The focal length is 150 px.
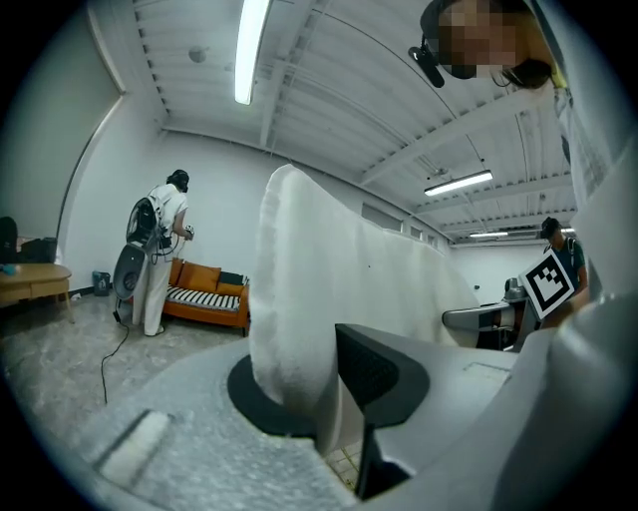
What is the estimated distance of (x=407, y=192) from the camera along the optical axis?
2.994 metres

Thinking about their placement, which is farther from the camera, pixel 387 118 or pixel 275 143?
pixel 275 143

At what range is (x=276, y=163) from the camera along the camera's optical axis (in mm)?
2283

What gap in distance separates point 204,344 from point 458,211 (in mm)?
5403

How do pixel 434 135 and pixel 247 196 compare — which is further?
pixel 247 196

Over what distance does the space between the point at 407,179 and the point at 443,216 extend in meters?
2.099

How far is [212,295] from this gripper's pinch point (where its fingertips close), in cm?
205.8

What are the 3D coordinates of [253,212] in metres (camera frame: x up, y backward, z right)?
(0.621, -2.154, -1.040)

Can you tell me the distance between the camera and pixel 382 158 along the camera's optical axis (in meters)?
2.151

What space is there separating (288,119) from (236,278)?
2.388 metres

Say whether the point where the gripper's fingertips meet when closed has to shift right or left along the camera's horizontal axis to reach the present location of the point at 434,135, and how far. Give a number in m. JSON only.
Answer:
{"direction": "right", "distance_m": 1.417}

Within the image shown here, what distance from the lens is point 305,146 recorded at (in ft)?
7.226

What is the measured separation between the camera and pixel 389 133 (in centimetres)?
162.8

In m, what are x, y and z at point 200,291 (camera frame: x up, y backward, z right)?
(-0.501, -1.579, -1.529)

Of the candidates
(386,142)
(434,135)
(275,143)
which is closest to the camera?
(434,135)

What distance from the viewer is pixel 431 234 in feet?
14.133

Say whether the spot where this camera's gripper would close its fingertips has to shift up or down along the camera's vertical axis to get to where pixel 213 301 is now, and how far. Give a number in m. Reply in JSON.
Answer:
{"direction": "down", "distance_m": 0.506}

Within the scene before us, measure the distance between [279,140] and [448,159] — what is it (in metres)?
2.715

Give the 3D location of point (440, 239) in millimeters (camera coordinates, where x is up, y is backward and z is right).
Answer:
(478, -4535, 4211)

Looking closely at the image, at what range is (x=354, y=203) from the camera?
2.922m

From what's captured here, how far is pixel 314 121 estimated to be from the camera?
1672 millimetres

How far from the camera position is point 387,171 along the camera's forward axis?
2195 mm

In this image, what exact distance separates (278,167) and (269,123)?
77.1 cm

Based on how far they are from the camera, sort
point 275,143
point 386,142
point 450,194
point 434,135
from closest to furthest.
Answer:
point 434,135 < point 386,142 < point 275,143 < point 450,194

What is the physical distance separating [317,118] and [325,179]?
1.124 m

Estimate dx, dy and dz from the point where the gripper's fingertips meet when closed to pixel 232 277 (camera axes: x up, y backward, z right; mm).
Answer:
(-312, -1852, -1280)

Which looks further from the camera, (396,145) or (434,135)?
(396,145)
